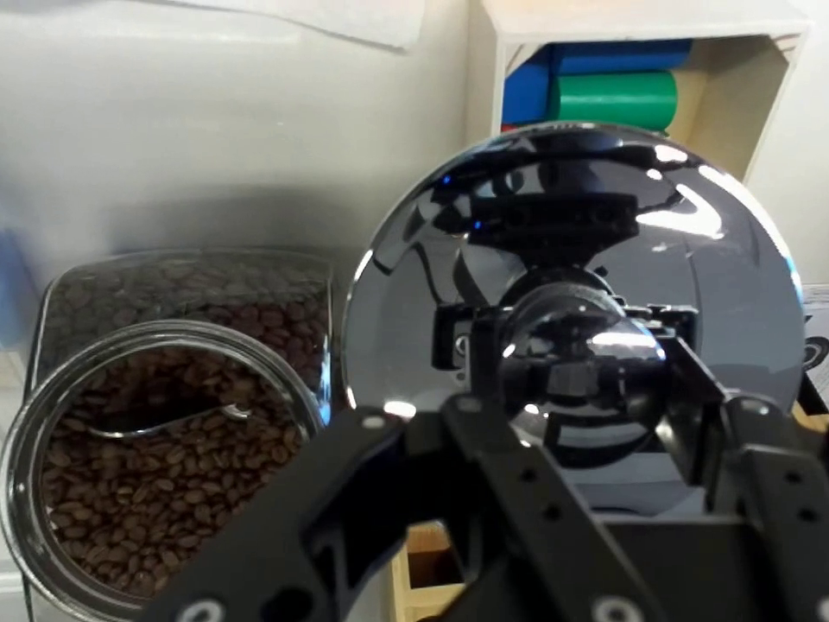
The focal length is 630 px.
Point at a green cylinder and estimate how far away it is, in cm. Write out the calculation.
Pixel: (606, 98)
Edge pixels: (549, 101), (677, 101)
Span in pixels = 677 - 549 = 128 px
True span ~ 6.3 cm
Depth = focal length * true span / span in pixels = 630 * 6.3 / 128 = 31.0 cm
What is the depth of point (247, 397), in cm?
29.4
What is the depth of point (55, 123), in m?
0.302
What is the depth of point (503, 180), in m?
0.179
